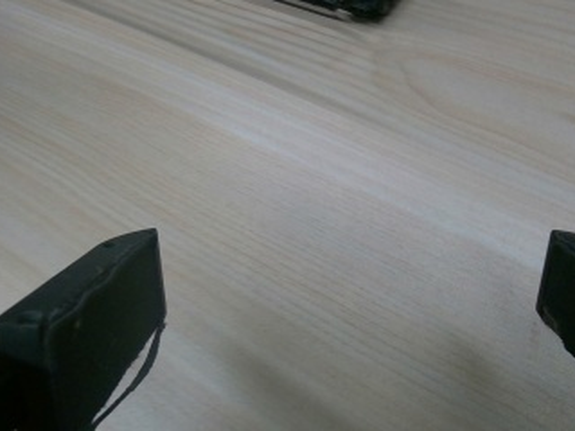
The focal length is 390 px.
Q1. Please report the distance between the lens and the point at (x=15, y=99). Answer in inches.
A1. ~7.5 in.

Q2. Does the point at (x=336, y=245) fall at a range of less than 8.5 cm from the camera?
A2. No.

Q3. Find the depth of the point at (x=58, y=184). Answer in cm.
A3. ~16.1 cm.

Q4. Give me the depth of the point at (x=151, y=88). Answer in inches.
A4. ~7.2 in.

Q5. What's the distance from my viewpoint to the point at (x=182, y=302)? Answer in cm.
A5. ~13.0 cm.

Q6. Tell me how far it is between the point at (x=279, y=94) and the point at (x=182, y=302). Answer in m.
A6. ~0.096 m.

